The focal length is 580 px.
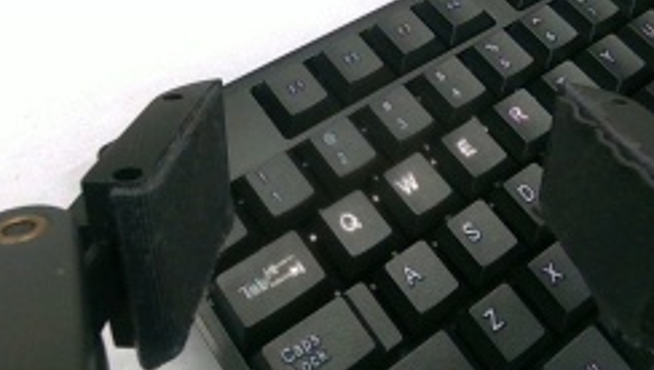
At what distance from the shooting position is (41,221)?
0.079 m

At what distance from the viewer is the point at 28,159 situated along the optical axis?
0.166 metres

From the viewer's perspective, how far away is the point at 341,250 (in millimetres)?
136

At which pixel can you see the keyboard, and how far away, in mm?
(585,60), 167 mm

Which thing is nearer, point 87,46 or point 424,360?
point 424,360

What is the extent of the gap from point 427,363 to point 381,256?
27mm

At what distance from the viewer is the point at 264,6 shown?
0.197 metres

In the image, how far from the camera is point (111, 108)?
0.175 m

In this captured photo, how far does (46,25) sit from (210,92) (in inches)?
4.51

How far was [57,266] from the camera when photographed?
0.071m

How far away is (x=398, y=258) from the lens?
134mm

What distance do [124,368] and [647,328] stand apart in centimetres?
11.4

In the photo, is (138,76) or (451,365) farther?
(138,76)

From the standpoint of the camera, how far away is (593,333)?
129 mm

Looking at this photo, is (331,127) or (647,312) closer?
(647,312)

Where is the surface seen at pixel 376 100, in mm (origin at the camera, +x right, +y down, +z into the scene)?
(13, -23, 155)

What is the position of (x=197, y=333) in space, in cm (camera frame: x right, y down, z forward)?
(-3.2, 3.7, 14.5)

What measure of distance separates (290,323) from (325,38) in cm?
8.2
